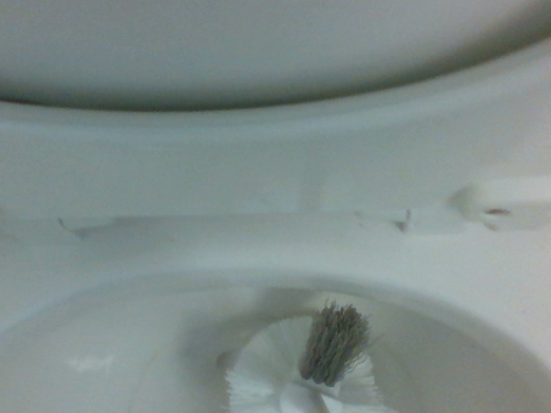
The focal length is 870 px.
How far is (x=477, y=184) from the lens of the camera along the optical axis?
0.836 feet

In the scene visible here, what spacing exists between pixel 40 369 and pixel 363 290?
157 mm

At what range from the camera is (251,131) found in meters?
0.224

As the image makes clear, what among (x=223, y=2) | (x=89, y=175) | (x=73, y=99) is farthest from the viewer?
(x=89, y=175)

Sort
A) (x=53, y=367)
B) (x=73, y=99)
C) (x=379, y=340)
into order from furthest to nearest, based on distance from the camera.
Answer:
1. (x=379, y=340)
2. (x=53, y=367)
3. (x=73, y=99)

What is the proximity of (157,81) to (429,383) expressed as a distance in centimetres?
28.2

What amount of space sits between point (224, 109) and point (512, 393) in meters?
0.201

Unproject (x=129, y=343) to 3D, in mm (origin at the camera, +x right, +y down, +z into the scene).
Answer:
(-75, 71, 441)

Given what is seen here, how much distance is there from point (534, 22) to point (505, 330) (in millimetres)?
143

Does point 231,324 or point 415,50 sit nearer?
point 415,50

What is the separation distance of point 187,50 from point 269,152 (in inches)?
1.63

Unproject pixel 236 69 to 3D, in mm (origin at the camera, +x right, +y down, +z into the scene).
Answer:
(-10, -33, 212)

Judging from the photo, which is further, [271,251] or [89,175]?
[271,251]

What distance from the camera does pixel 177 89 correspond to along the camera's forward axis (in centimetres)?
22.1

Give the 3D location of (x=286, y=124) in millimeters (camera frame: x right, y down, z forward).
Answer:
(3, -21, 222)

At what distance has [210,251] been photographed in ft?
1.051

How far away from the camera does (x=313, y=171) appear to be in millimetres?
247

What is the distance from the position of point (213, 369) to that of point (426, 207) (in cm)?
28.2

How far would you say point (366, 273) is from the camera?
317 millimetres

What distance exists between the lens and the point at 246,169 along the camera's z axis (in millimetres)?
245

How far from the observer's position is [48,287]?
32.2 centimetres

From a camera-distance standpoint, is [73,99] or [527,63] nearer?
[527,63]

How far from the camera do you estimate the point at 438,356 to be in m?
0.428
